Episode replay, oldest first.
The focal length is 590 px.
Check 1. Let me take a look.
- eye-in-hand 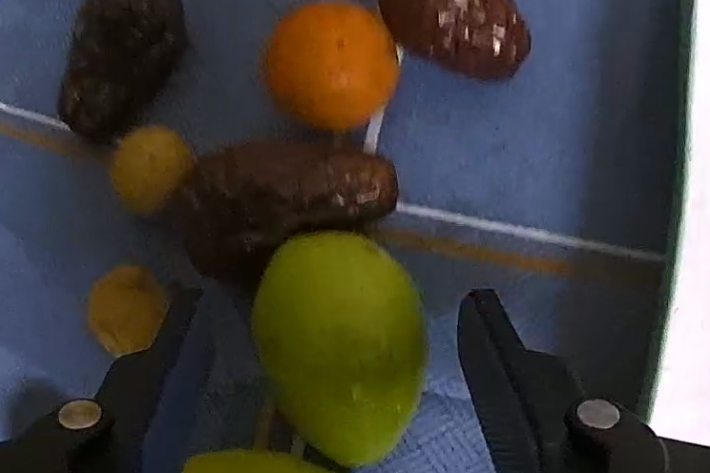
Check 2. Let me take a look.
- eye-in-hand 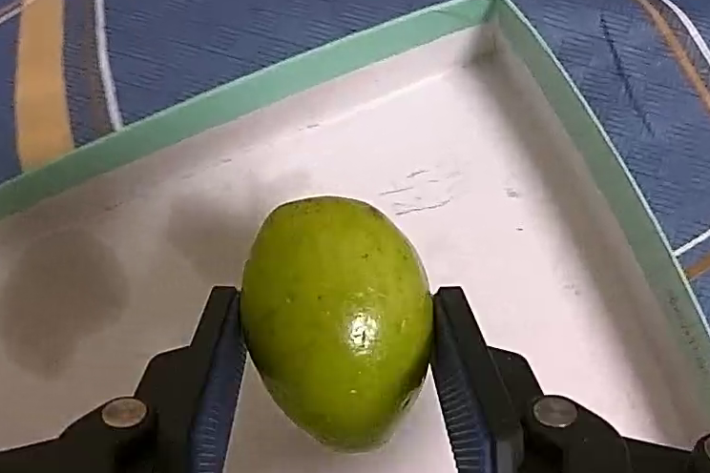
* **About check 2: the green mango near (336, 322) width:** 36 mm
